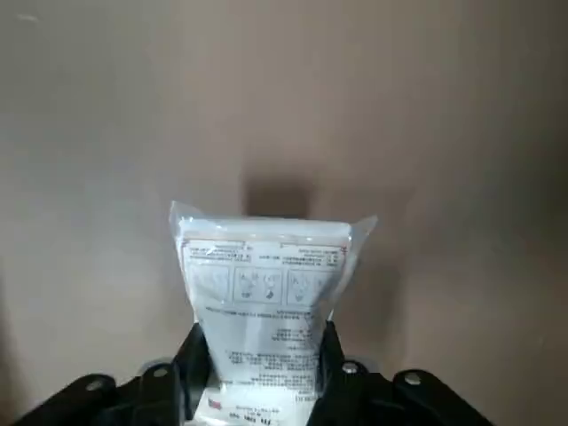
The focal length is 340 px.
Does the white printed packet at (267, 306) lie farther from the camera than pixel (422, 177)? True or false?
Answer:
False.
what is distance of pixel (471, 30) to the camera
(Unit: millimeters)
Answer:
152 millimeters.
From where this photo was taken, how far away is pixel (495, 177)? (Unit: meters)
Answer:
0.166 meters.
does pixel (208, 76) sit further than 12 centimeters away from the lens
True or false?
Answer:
True.
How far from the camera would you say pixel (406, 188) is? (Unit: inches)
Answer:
6.8 inches.
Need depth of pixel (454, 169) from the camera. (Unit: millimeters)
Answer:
167 millimeters.
